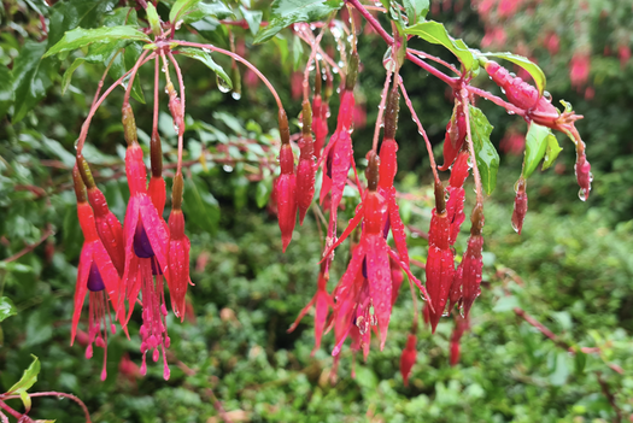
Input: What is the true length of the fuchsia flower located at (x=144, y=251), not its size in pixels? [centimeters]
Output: approx. 6.9 cm
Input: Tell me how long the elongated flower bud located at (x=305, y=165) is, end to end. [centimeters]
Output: approx. 3.1 cm
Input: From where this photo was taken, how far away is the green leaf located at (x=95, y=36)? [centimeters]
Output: approx. 13.0 cm
